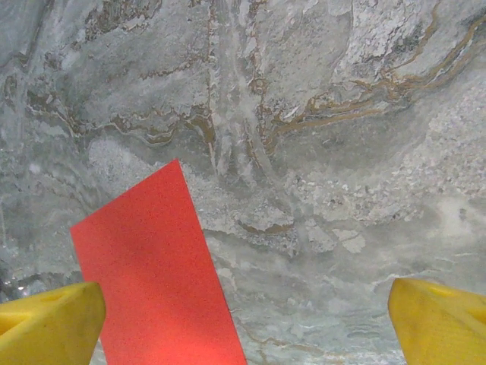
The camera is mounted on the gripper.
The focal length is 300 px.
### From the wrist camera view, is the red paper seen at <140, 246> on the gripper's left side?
Yes.

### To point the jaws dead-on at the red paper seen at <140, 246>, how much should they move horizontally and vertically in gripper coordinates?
Left by 9.1 cm / down by 9.0 cm.

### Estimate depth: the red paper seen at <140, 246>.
26.0 cm.

